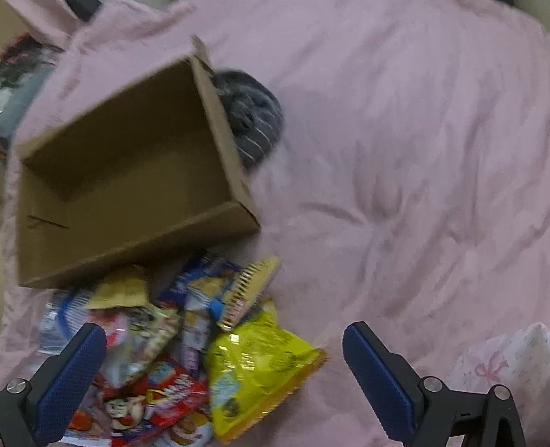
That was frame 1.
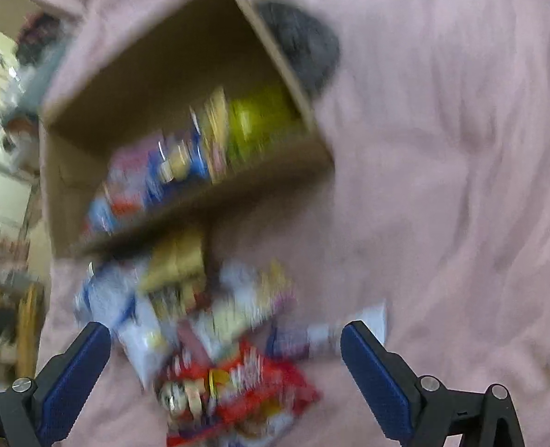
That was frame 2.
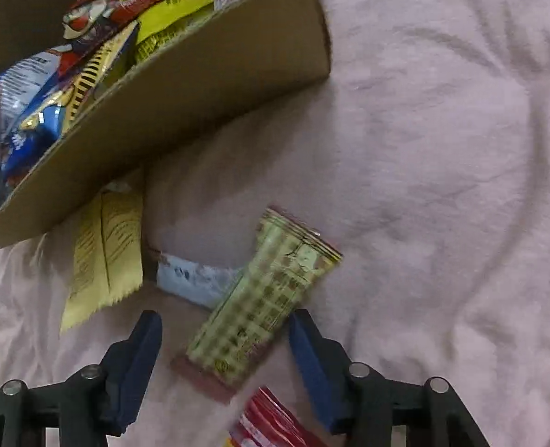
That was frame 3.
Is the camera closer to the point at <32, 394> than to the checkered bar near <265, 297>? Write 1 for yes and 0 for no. 1
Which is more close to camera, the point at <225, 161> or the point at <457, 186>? the point at <457, 186>
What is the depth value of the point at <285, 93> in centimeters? 13.7 cm
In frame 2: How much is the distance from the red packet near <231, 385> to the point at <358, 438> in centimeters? 9.1 cm
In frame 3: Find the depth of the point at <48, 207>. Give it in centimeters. 13.3 cm
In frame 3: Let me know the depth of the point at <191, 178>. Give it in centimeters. 14.8 cm
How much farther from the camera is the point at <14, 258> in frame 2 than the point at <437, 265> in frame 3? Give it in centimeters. 143.4 cm
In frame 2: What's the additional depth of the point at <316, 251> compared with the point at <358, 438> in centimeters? 8.0 cm
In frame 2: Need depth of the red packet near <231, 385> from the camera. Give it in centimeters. 16.1 cm
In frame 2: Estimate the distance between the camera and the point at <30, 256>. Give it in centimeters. 159.5 cm
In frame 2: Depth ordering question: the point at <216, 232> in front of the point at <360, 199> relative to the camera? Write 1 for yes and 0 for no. 0
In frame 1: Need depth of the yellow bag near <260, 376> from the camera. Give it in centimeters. 16.5 cm
